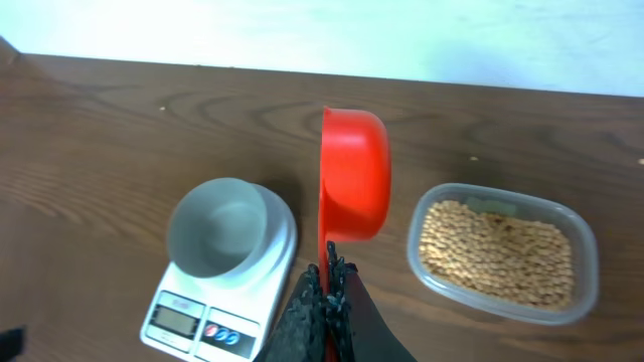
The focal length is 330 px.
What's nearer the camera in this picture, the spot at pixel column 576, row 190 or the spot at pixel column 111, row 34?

The spot at pixel column 576, row 190.

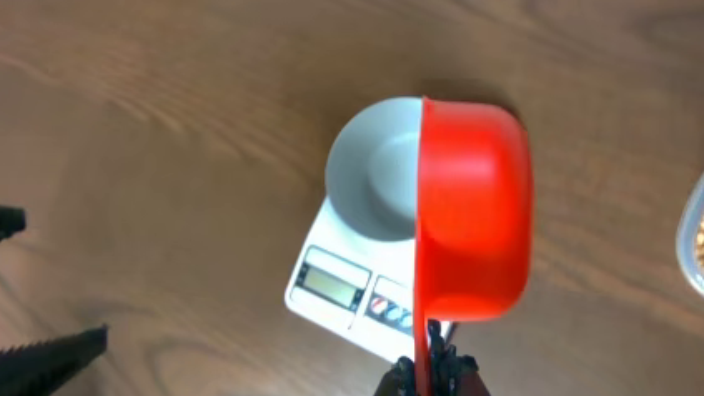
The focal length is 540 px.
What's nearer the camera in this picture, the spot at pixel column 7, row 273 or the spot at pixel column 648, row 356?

The spot at pixel column 648, row 356.

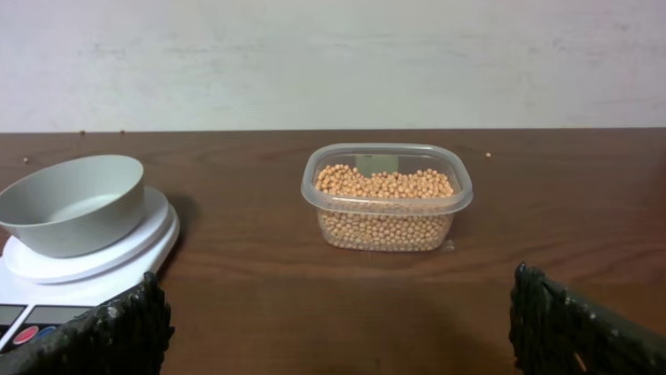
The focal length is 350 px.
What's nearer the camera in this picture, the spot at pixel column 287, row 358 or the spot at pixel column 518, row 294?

The spot at pixel column 518, row 294.

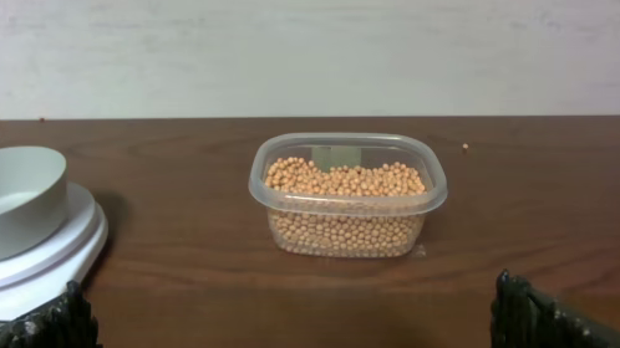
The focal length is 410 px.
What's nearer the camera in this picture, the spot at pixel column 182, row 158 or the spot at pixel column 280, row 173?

The spot at pixel column 280, row 173.

